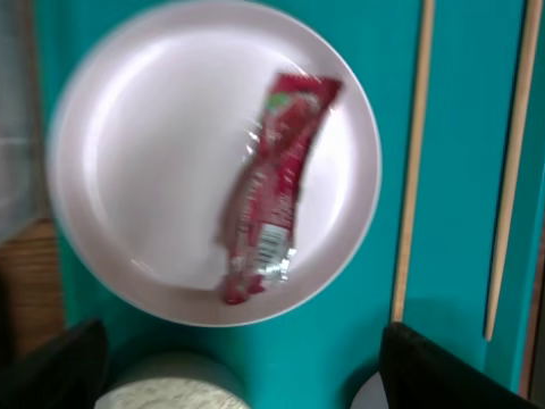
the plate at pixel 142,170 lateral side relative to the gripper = left
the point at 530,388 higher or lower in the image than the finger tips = lower
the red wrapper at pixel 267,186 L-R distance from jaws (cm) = right by 1.4
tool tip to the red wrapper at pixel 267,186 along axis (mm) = 135
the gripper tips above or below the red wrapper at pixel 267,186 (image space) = below
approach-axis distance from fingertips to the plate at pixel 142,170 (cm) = 13.7
